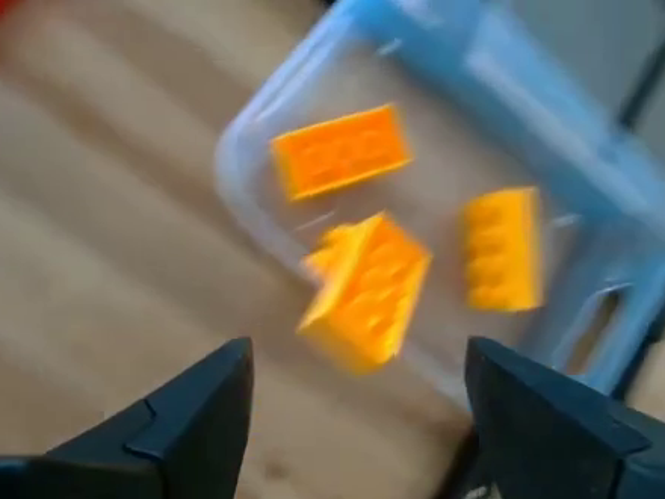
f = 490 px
[request] Swiping on a touchscreen showing this image from the orange block located at (345, 150) straight over to the yellow block located at (502, 212), would the swipe go right or left?
[reply] right
[request] If you cut the photo vertically between the orange block located at (345, 150) and the yellow block located at (502, 212), would the yellow block located at (502, 212) be on the left-hand piece?
[reply] no
